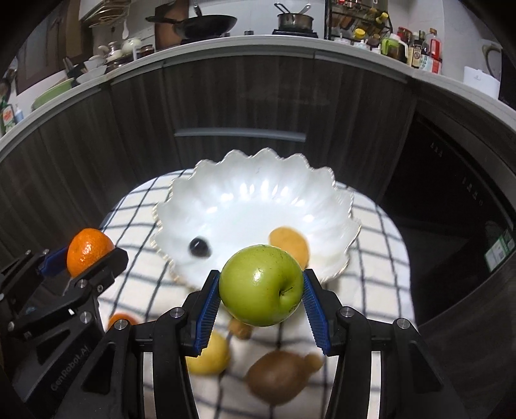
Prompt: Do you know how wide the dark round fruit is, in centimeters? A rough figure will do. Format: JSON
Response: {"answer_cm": 3}

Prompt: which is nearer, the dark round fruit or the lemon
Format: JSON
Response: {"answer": "lemon"}

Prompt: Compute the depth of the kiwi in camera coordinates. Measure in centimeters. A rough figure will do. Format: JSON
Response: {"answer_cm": 14}

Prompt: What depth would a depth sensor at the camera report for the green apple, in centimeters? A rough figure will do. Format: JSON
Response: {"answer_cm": 9}

